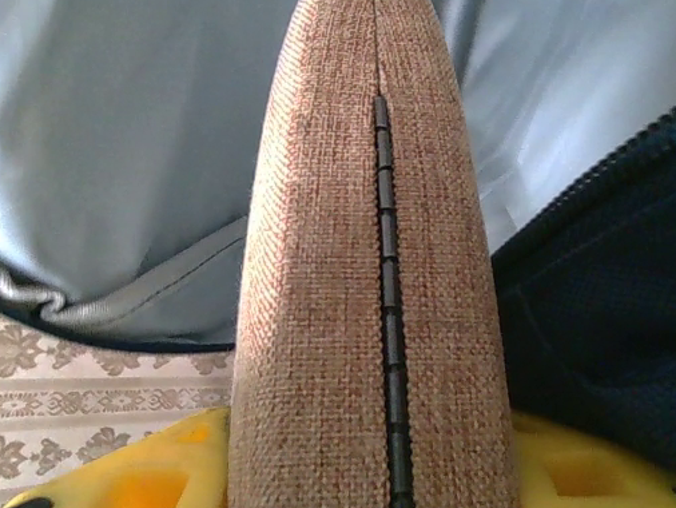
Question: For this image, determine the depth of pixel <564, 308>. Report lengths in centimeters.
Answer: Around 7.7 cm.

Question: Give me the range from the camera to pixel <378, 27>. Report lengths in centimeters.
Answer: Estimated at 8.1 cm.

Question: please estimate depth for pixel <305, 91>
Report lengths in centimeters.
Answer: That's 7.6 cm.

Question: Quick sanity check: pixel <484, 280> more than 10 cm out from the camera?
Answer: No.

